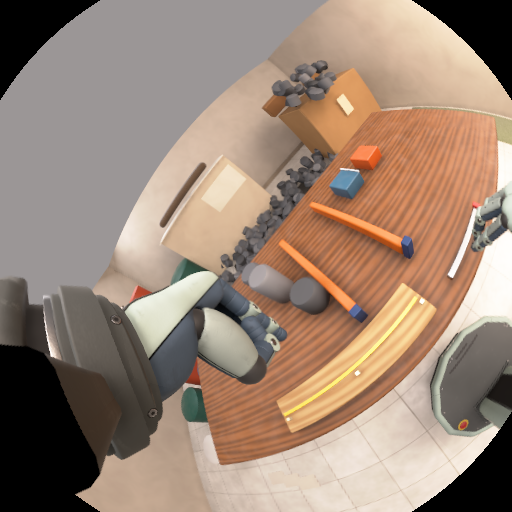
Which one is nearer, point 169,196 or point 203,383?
point 203,383

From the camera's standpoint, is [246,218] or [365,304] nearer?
[365,304]

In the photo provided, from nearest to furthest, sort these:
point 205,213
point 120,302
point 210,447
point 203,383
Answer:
point 203,383
point 210,447
point 205,213
point 120,302

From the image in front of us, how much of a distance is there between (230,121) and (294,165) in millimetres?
1371

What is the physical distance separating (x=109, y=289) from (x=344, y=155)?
3658 millimetres

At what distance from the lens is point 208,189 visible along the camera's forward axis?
7.086ft

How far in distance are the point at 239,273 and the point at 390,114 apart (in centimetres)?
204.8

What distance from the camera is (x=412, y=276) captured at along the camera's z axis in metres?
0.281

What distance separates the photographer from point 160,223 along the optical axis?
2074 mm

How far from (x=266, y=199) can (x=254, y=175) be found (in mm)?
904

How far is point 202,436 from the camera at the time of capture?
1.245 m

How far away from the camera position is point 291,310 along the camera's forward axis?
0.502 meters

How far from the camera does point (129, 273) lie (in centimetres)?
305.1

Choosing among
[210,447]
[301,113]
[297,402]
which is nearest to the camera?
[297,402]

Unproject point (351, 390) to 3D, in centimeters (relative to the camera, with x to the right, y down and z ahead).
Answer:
(18.4, 25.9, 24.5)

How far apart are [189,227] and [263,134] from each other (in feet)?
6.990

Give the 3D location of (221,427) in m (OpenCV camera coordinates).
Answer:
(-0.119, 0.590, 0.413)

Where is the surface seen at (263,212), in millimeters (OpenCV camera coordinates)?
(108, -626, 2547)

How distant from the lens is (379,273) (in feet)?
1.150

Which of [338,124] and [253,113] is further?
[253,113]

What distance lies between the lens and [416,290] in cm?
26.2

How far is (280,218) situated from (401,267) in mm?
1975

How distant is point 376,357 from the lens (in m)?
0.248
